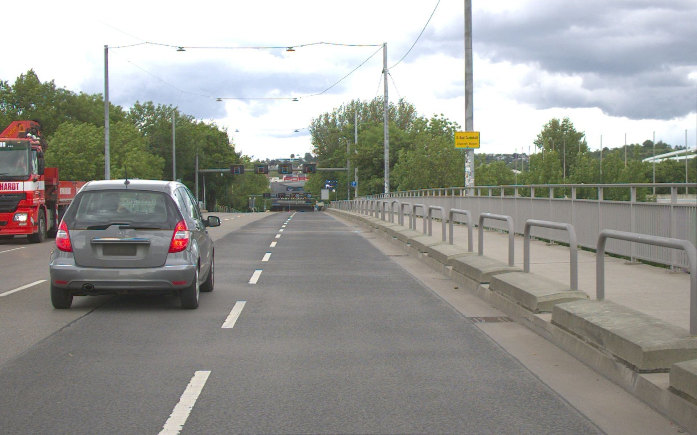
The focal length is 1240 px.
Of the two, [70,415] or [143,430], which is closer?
[143,430]

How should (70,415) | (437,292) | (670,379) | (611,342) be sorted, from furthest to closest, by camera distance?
(437,292) > (611,342) > (670,379) > (70,415)

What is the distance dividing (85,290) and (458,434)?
696 cm

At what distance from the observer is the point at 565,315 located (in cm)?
1245

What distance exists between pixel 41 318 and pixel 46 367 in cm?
408

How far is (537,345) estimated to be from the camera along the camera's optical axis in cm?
1221

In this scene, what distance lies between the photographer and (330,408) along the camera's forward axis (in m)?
8.76

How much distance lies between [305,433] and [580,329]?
421cm

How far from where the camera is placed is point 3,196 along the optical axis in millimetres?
34007

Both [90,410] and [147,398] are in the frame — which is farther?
[147,398]

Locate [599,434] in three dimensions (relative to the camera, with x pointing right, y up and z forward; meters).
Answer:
(1.63, -1.41, 7.98)

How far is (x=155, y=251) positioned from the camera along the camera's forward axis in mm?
13932

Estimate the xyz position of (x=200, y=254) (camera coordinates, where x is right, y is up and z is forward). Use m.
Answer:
(-1.66, -0.47, 14.11)

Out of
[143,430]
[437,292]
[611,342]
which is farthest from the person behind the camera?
[437,292]

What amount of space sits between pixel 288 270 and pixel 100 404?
14.5m

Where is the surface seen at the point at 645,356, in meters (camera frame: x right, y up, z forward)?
(2.22, -1.06, 9.20)

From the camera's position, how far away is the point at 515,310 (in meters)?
14.9

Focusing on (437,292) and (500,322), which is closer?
(500,322)

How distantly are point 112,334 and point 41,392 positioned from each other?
3.58 meters

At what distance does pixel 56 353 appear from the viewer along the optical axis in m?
11.5

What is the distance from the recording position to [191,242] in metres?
14.2

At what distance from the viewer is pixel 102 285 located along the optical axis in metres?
13.8

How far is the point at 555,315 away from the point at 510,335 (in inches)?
20.1
